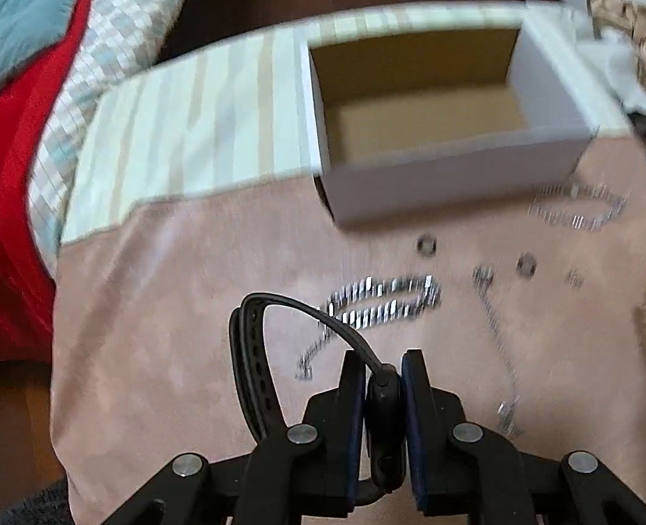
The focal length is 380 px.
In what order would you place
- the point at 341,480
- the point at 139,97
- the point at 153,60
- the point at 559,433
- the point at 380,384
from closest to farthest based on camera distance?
the point at 341,480 → the point at 380,384 → the point at 559,433 → the point at 139,97 → the point at 153,60

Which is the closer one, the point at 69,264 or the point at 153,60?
the point at 69,264

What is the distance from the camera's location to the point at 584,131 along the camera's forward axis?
0.584 ft

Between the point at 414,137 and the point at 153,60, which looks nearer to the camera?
the point at 414,137

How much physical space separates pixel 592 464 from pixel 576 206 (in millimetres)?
241

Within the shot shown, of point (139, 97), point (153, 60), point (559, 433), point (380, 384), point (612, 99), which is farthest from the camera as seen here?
point (153, 60)

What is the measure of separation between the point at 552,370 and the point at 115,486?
1.103ft

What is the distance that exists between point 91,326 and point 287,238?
0.603 feet

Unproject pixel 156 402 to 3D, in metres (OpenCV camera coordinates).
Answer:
(-0.126, 0.101, 0.244)

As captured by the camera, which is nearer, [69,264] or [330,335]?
[330,335]

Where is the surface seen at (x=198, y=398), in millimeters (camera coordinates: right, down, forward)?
(-89, 93, 240)

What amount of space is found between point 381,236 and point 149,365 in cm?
19.7

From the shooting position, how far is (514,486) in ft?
0.184

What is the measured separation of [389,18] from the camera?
13.34 inches

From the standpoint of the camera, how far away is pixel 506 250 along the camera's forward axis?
235mm

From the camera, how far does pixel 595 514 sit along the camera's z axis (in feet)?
0.140

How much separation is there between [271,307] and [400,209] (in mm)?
112

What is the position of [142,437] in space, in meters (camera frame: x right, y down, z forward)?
(-0.140, 0.128, 0.237)

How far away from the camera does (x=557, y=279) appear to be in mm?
221

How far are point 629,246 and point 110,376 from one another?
0.418 meters

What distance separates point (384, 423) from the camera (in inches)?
3.83

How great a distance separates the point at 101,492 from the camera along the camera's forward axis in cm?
22.4

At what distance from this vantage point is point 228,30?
3.570 feet
